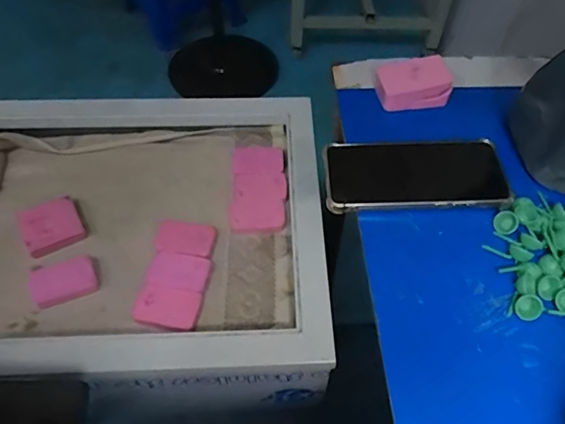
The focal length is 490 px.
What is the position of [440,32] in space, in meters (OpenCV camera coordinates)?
(0.542, -0.617, 1.651)

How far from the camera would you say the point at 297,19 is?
1646 millimetres

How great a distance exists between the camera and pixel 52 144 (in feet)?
2.380

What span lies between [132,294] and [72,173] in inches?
9.76

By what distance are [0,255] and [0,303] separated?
0.069m

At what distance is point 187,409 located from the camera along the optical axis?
0.604 metres

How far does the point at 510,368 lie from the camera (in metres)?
0.344

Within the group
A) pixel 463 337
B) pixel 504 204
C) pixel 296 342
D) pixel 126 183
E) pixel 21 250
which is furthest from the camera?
pixel 126 183

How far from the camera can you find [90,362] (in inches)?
19.55

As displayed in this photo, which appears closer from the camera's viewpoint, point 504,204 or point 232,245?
point 504,204

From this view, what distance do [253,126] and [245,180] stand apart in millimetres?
98

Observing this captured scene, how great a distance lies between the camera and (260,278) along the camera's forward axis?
601 mm

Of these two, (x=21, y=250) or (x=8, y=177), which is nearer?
(x=21, y=250)

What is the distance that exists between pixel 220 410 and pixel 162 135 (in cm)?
39.4

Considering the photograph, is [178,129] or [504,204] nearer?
[504,204]

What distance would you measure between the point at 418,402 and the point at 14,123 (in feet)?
2.217

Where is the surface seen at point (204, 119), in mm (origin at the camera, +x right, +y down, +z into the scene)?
(-116, -139, 727)

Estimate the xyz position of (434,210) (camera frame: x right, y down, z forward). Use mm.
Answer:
(135, -2, 426)

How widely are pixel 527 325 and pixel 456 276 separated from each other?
2.45 inches

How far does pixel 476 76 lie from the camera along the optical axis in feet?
1.873

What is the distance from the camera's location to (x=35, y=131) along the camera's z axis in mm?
727

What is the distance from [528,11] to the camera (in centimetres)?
127.8

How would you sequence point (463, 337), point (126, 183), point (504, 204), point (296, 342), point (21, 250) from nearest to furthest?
1. point (463, 337)
2. point (504, 204)
3. point (296, 342)
4. point (21, 250)
5. point (126, 183)
